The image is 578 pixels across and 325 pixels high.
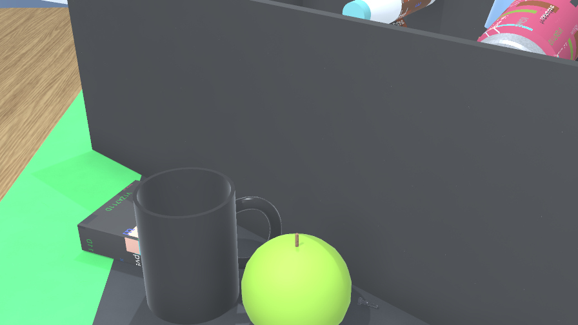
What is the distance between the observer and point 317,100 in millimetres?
449

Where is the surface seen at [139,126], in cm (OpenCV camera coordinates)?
(-16.0, -3.9, 62.9)

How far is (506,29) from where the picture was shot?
453mm

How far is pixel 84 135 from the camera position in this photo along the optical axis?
757mm

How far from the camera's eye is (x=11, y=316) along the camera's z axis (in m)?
0.460

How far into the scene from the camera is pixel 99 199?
617 mm

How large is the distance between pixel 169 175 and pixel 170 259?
0.075 meters

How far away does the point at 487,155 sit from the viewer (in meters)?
0.370

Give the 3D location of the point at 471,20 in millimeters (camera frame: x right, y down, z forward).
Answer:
(233, -182, 753)

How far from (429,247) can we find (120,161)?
39.9 cm

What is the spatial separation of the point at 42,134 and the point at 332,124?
2.505 m

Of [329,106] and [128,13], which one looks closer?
[329,106]

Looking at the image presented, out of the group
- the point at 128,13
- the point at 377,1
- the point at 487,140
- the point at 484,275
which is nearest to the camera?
the point at 487,140

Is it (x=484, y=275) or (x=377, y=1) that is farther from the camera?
(x=377, y=1)

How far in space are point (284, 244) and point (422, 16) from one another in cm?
49.1

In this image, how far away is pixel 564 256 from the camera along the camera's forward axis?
36.0cm

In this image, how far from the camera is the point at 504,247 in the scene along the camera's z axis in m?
0.385
